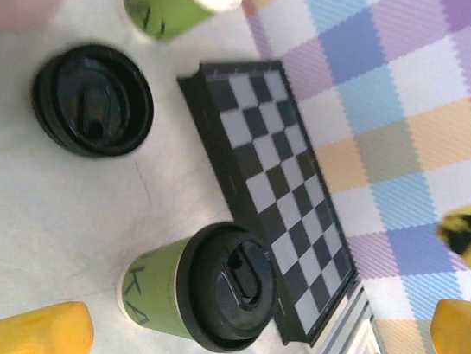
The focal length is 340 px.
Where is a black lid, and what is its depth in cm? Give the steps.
Position in the image: (92, 102)
Opposite edges: (33, 100), (151, 100)
Size in pixels = 151 − 33 = 118 px
True size ≈ 9.1 cm
Depth = focal length × true size ÷ size in pixels = 340 × 9.1 ÷ 118 = 26.2 cm
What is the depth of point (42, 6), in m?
0.252
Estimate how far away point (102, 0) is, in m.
0.337
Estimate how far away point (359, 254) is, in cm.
63.1
